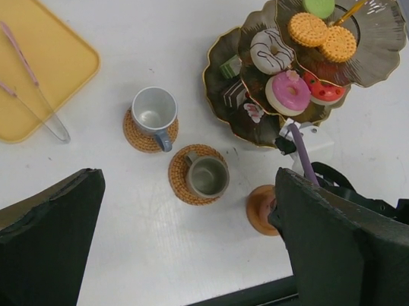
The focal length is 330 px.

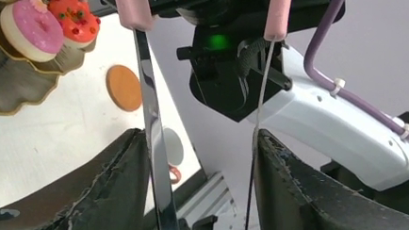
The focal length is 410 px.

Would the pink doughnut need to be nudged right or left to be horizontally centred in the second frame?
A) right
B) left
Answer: A
